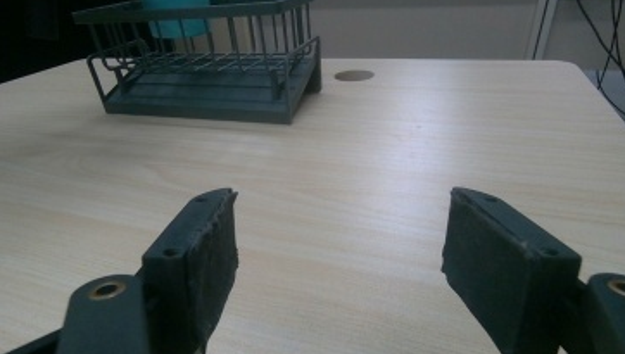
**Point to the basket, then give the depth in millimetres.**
(x=209, y=63), 465 millimetres

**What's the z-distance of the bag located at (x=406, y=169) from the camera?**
bag not found

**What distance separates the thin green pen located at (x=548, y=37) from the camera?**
no thin green pen visible

